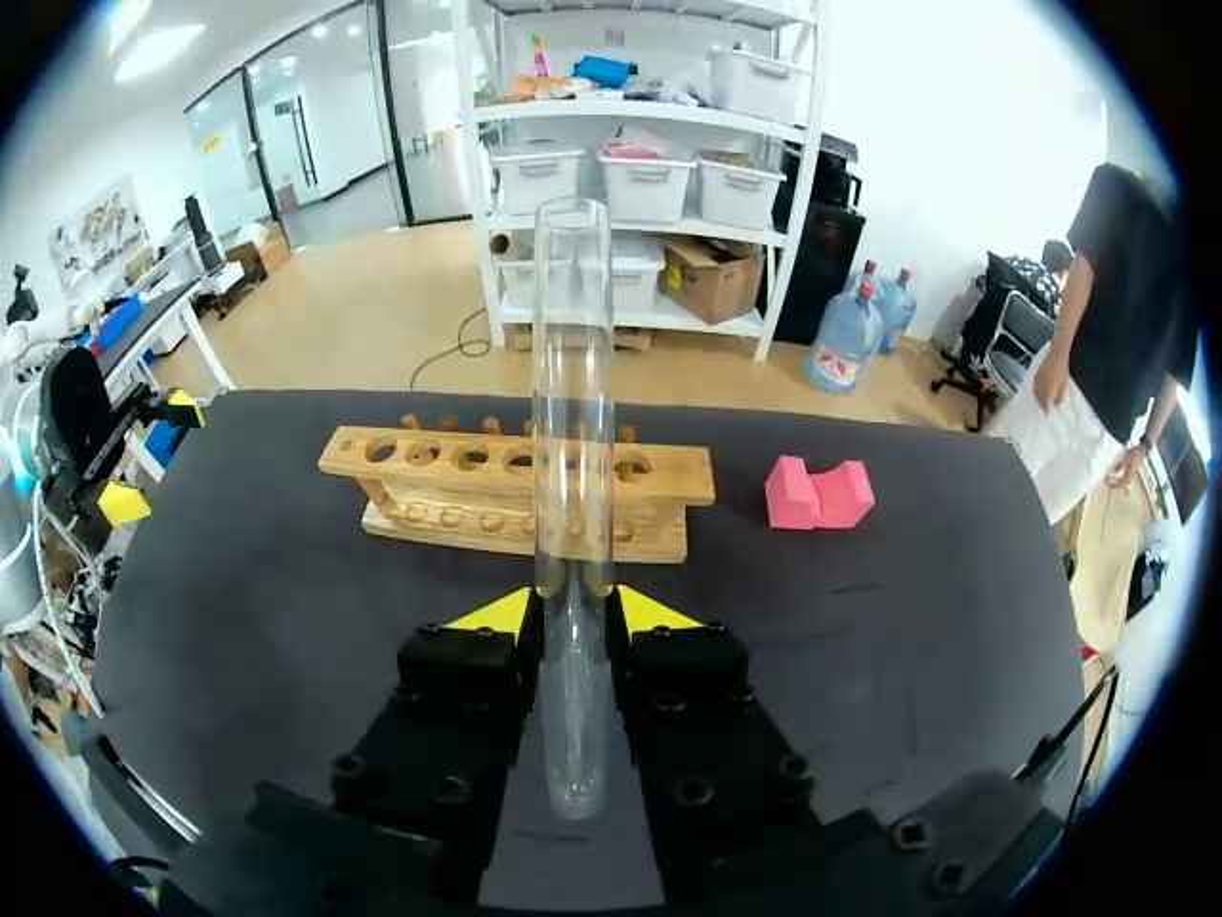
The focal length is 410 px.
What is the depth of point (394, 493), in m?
0.288
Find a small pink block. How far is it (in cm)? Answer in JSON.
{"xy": [808, 501], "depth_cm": 25.9}
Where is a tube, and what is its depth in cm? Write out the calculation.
Pixel: (575, 329)
Opposite edges: (534, 509), (611, 508)
Size in pixels = √((611 - 534)² + (509 - 508)²) = 77 px
Real size ≈ 2.0 cm
Distance from the camera = focal length · real size / size in pixels = 410 · 2.0 / 77 = 10.6 cm
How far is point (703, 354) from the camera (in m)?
1.629
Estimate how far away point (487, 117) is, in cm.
94.4
